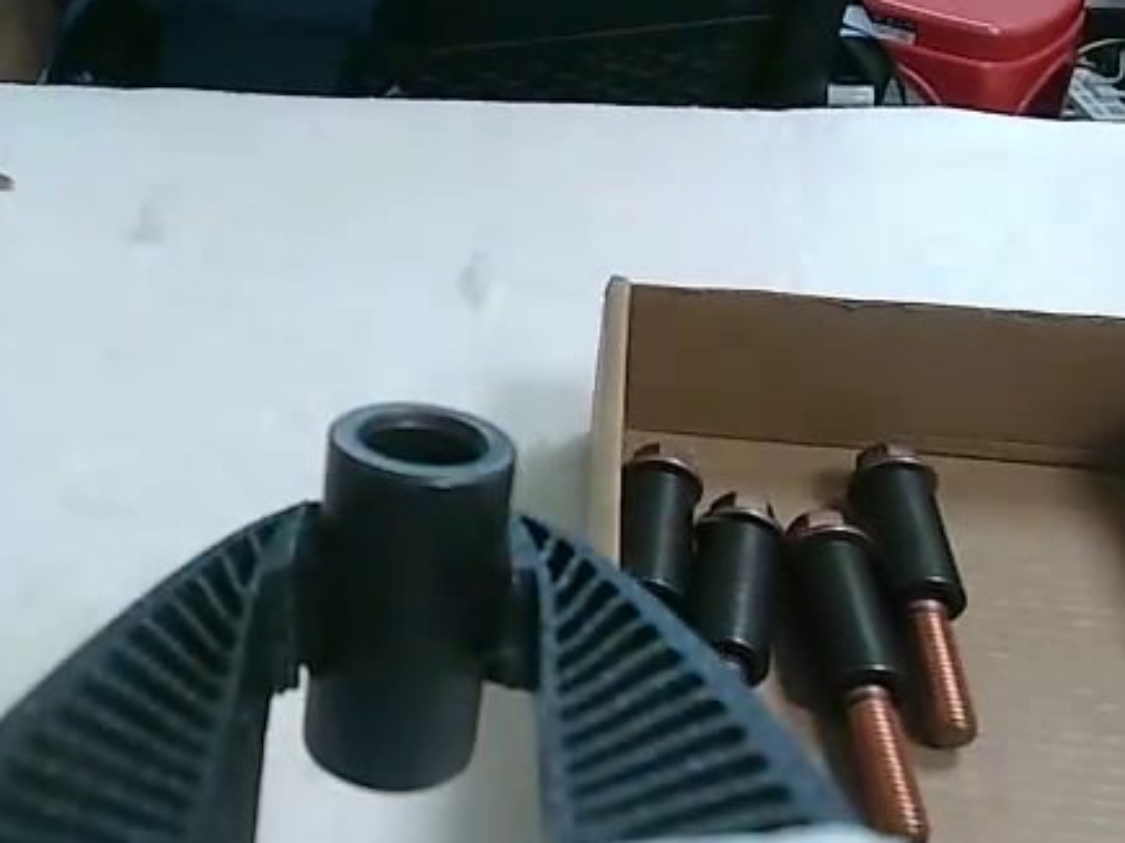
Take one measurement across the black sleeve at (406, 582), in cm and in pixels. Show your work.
Actual size ≈ 4.4 cm
Endpoints: (406, 404), (406, 792)
Size in pixels = 792 - 404 = 388 px
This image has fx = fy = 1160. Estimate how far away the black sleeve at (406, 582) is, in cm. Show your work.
Depth = focal length * actual size / size in pixels = 1160 * 4.4 / 388 = 13.2 cm
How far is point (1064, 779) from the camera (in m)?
0.23
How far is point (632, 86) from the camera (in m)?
0.71
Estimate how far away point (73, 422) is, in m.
0.32
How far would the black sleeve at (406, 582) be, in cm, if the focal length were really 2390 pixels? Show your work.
Depth = focal length * actual size / size in pixels = 2390 * 4.4 / 388 = 27.1 cm
